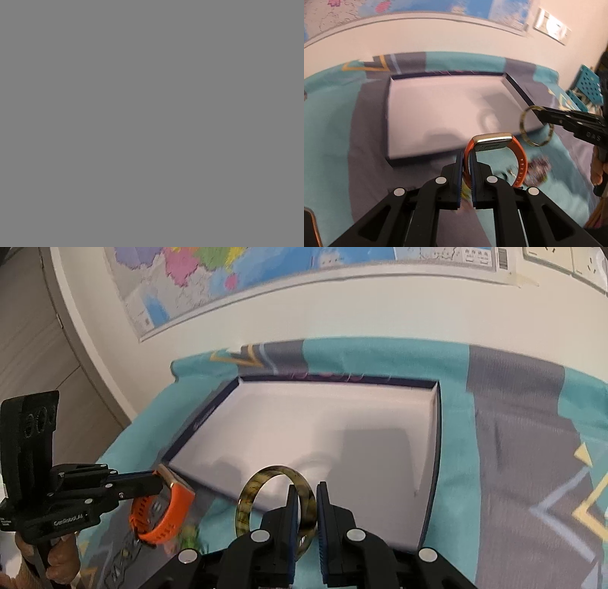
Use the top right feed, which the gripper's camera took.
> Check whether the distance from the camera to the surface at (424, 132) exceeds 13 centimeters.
yes
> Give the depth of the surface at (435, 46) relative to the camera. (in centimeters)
31.3 centimeters
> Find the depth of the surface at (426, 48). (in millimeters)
311 millimeters
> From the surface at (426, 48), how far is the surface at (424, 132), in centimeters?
23.6 centimeters
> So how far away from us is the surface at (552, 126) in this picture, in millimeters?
169 millimeters
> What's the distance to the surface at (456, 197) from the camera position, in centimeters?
6.5 centimeters
